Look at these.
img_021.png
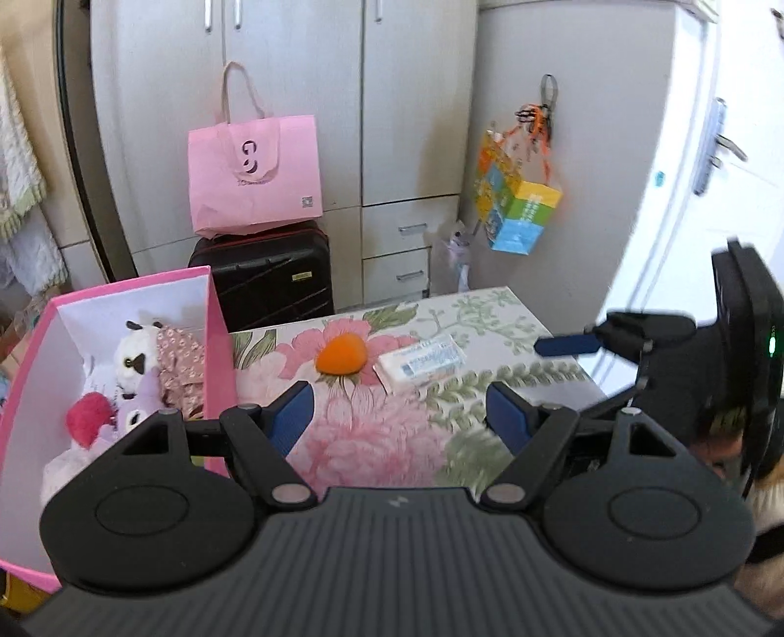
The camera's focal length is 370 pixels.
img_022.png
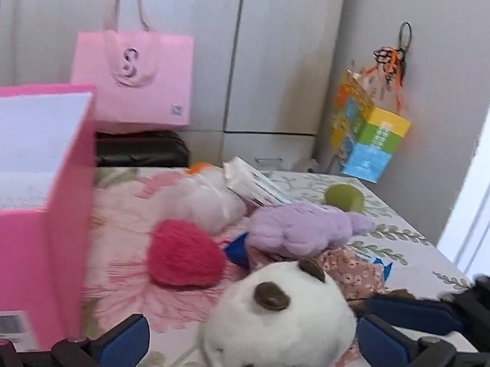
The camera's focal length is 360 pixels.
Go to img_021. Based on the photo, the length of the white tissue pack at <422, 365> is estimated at 91 millimetres.
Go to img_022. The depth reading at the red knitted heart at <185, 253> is 252 millimetres.
